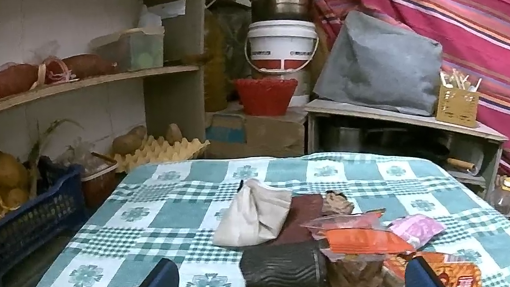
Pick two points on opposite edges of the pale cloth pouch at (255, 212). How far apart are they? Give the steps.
Real size ≈ 7.9 cm
Edges: (241, 246), (267, 186)
Size in the image = √((267 - 241)² + (246 - 186)²) = 65 px
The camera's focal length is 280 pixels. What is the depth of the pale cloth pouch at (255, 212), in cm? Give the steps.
Distance = focal length · real size / size in the image = 280 · 7.9 / 65 = 34.0 cm
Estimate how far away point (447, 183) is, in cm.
52.1
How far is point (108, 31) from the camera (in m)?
0.631
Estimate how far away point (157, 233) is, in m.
0.352
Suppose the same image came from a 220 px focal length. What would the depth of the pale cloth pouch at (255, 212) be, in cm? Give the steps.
Distance = focal length · real size / size in the image = 220 · 7.9 / 65 = 26.7 cm
